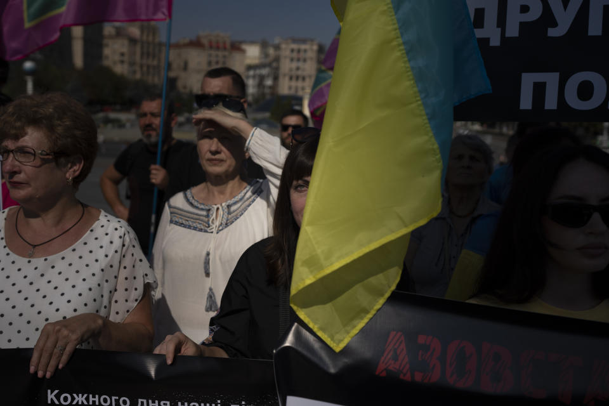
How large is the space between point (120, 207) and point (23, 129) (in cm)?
262

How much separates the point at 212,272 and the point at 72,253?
80 centimetres

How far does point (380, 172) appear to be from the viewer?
5.12 ft

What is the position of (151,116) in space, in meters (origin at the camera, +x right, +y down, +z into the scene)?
(-1.17, -0.66, 4.68)

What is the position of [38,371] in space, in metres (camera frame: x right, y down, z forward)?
(-0.82, 0.52, 1.89)

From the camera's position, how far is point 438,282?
3.40m

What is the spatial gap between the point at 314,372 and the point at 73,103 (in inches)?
57.2

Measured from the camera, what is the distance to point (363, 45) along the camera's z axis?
5.29ft

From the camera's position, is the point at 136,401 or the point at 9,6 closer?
the point at 136,401

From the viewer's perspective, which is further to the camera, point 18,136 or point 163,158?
point 163,158

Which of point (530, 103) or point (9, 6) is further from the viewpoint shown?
point (9, 6)

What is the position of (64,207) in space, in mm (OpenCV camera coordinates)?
(-928, 18, 2371)

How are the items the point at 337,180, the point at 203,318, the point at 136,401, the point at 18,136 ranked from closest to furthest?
1. the point at 337,180
2. the point at 136,401
3. the point at 18,136
4. the point at 203,318

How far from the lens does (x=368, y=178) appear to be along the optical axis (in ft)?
5.11

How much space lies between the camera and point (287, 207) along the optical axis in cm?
225

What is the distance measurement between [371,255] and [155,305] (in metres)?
1.75

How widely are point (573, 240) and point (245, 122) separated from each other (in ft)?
6.14

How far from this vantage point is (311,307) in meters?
1.59

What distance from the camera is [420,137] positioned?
1590 mm

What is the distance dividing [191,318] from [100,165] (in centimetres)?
2064

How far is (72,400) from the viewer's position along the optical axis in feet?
6.29

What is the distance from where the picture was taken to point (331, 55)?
6.21m

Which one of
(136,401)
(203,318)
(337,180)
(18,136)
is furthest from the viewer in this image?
(203,318)
